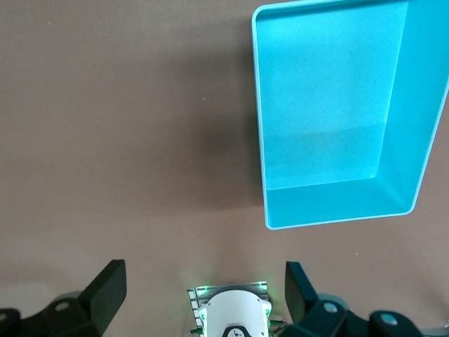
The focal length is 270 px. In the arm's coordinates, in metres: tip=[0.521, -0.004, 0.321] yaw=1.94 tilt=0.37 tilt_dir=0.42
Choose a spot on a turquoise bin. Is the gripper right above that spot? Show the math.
Turquoise bin: at (353, 73)
Spot straight below the gripper: (213, 114)
Offset right in the picture ≈ 0.220 m
Offset up in the picture ≈ 0.063 m
Picture right, in the arm's axes = (cos(yaw), sin(yaw)) = (cos(1.94), sin(1.94)) = (-0.361, 0.933)
Picture up, in the arm's axes = (-sin(yaw), cos(yaw)) = (-0.933, -0.361)
Move = offset right × picture right + offset up × picture up = 0.220 × (-0.361, 0.933) + 0.063 × (-0.933, -0.361) = (-0.138, 0.183) m
Goal = tip + move = (0.521, -0.004) + (-0.138, 0.183) = (0.383, 0.179) m
Length of the move = √((-0.138)² + 0.183²) = 0.229 m
Lined up (within 0.02 m)? 0.229 ≥ 0.02, so no
